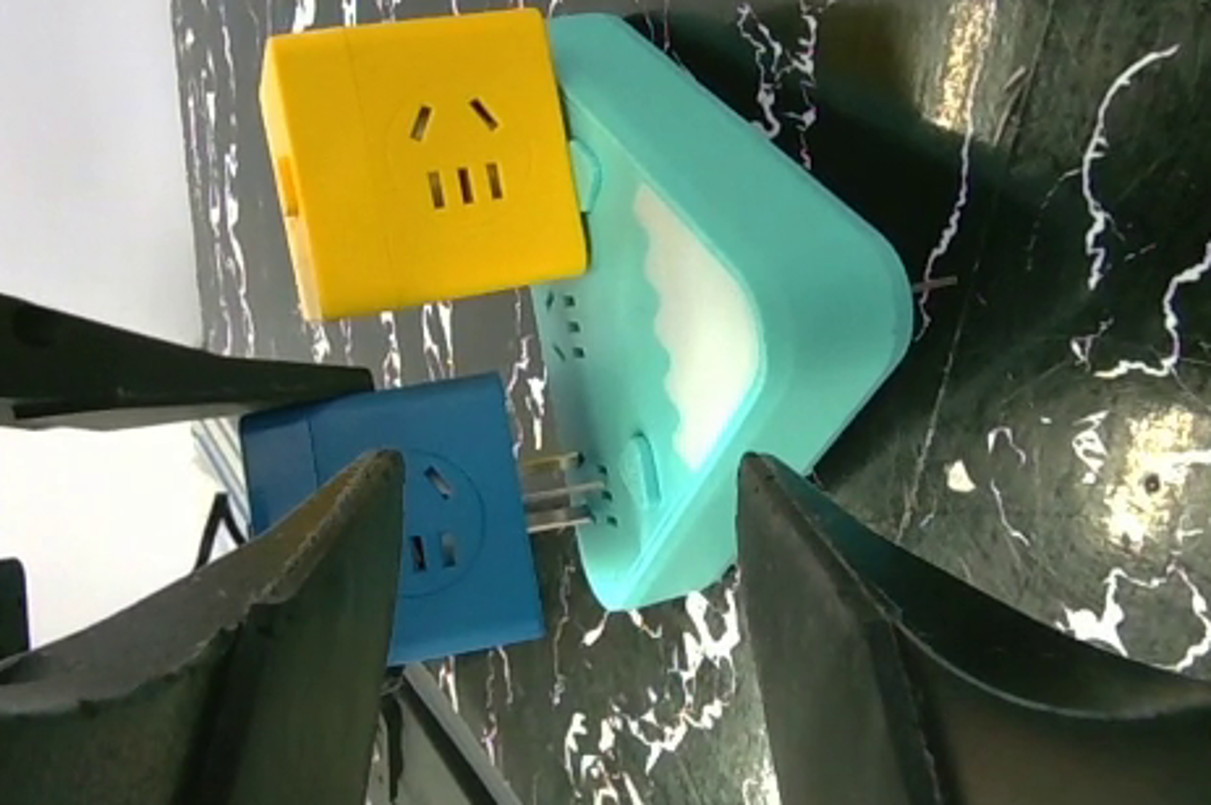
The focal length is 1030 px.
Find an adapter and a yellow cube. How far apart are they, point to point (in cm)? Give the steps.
Adapter: pixel (469, 594), depth ≈ 22.0 cm
Yellow cube: pixel (417, 131), depth ≈ 21.1 cm
Difference in the image plane ≈ 9.8 cm
Depth difference = 22.0 - 21.1 = 0.9 cm
Straight-line distance = √(difference in the image plane² + depth difference²) = √(9.8² + 0.9²) = 9.8 cm
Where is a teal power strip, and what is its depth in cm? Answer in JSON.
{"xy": [736, 320], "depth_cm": 17.3}
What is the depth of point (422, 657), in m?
0.22
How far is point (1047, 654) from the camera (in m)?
0.07
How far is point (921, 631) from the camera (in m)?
0.08
